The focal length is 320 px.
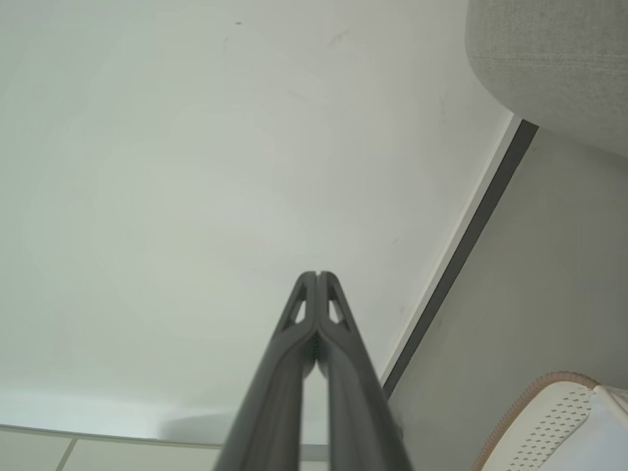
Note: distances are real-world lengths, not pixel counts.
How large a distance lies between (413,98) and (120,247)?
0.674 m

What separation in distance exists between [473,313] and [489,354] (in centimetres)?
10.5

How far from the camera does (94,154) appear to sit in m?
0.610

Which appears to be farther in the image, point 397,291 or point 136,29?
point 397,291

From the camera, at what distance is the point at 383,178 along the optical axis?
0.670 m

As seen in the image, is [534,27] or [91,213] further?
[91,213]

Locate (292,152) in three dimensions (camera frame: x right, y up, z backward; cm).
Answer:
(-4.2, 16.0, -63.3)

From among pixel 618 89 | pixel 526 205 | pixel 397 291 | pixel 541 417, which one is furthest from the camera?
pixel 397 291

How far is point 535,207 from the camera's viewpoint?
23.95 inches

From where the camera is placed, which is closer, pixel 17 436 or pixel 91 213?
pixel 91 213

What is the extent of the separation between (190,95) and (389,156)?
380 mm

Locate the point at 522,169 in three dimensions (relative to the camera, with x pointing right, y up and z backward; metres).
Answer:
(0.431, 0.137, -0.659)

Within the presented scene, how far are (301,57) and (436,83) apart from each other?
24.4cm

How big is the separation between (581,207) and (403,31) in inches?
16.43

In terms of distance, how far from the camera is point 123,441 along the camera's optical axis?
0.854 metres

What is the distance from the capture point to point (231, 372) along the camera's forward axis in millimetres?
922

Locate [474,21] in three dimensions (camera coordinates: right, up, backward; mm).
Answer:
(163, 218, -331)

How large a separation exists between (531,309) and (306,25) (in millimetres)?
631

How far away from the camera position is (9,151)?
1.949 feet

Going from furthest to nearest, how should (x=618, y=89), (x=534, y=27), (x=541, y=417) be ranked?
(x=541, y=417) > (x=534, y=27) > (x=618, y=89)

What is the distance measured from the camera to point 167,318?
0.809m

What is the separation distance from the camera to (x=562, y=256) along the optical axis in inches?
20.93

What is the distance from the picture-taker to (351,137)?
627mm
